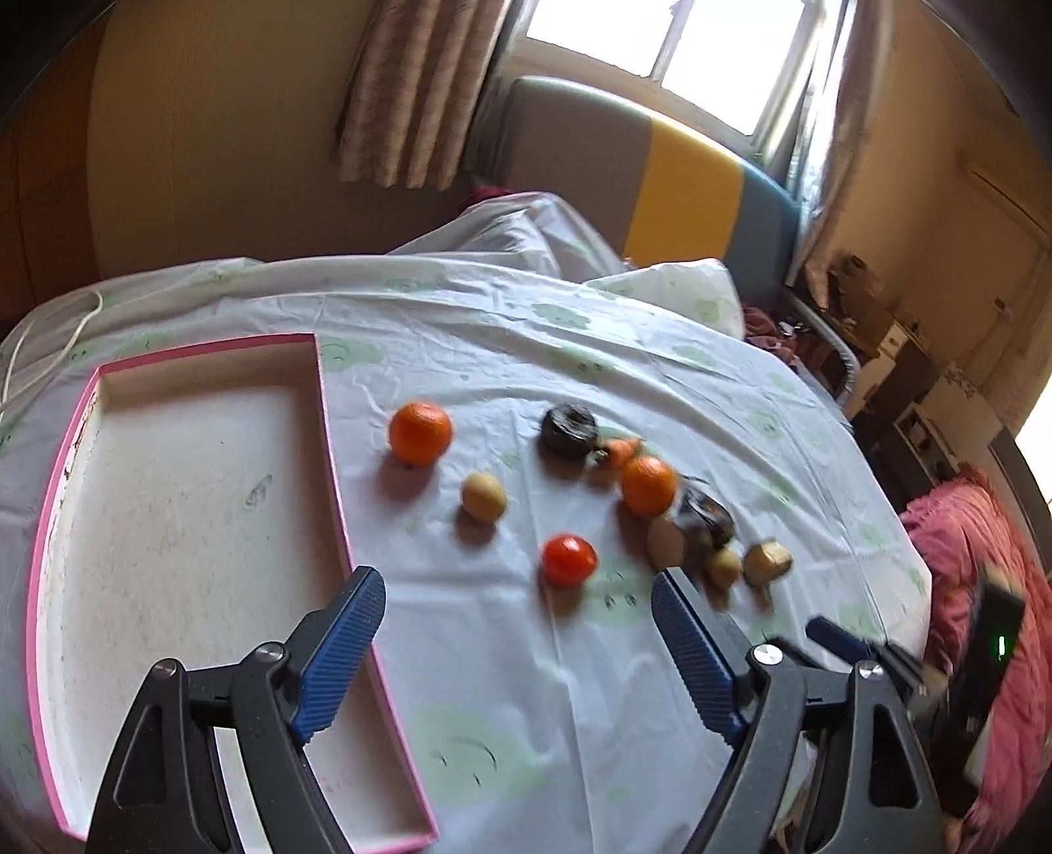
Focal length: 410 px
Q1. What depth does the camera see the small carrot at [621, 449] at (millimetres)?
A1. Approx. 280 millimetres.

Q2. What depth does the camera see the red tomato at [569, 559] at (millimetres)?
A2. Approx. 207 millimetres.

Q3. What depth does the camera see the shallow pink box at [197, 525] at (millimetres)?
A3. Approx. 167 millimetres.

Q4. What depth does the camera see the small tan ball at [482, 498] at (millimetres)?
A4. Approx. 221 millimetres.

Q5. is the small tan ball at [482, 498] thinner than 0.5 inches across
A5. No.

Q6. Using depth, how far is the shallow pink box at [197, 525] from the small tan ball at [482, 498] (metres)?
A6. Approx. 0.164 metres.

